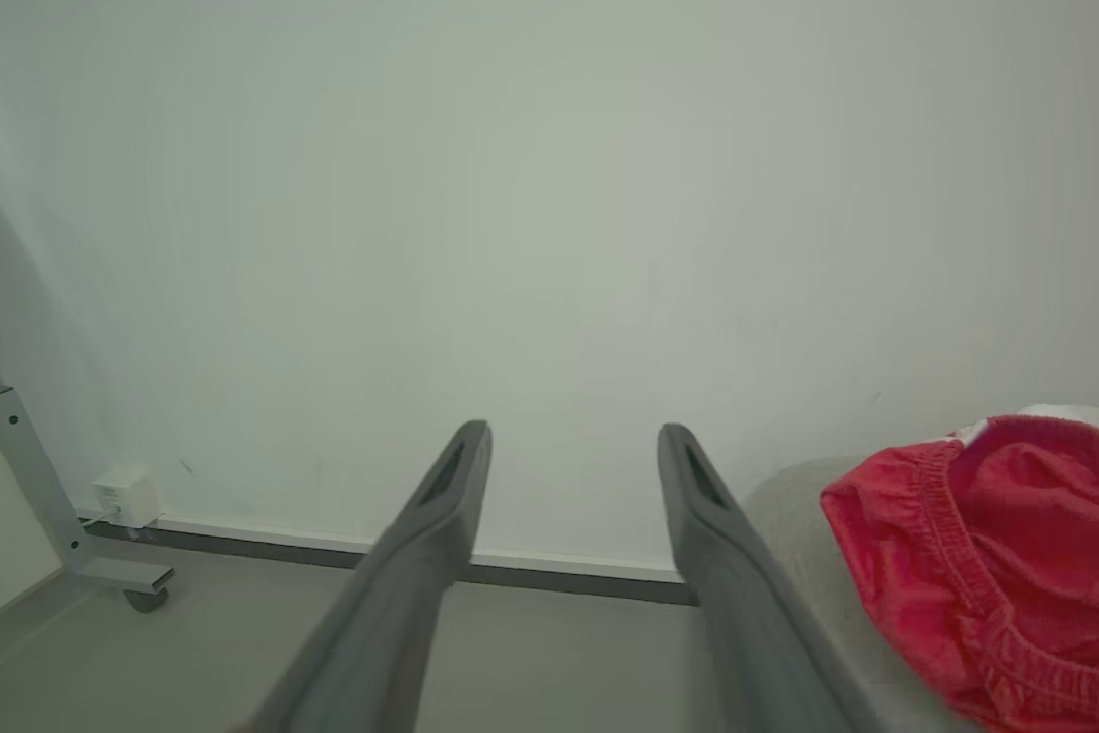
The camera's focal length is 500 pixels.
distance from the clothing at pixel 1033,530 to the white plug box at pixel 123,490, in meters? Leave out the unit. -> 1.192
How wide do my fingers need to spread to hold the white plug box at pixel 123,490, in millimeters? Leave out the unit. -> 100
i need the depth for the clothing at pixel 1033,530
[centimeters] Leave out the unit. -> 23.2
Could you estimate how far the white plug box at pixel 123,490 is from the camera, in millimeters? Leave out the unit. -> 847
